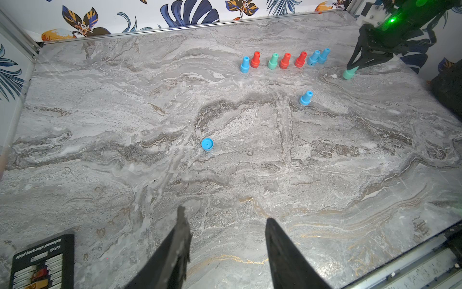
How far left/right must the TCP travel to sit in line with the blue cap seen at <207, 142> (inches)? Just the number. Positive means right. -1.7
For this image, determine the depth of the blue cap seen at <207, 142>. (Unit: inches) Just the number. 13.9
